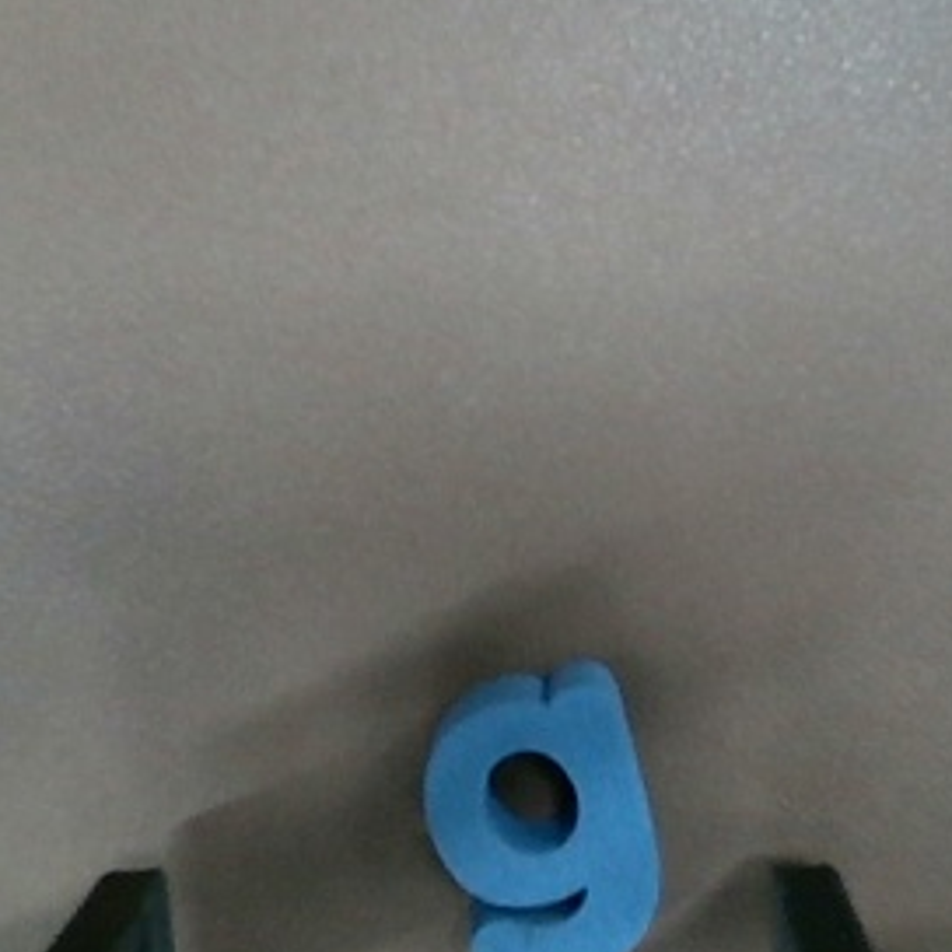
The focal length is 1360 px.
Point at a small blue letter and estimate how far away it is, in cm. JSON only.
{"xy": [565, 890], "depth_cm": 14.4}
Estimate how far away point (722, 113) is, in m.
0.141
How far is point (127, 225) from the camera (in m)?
0.144
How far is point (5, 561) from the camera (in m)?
0.149
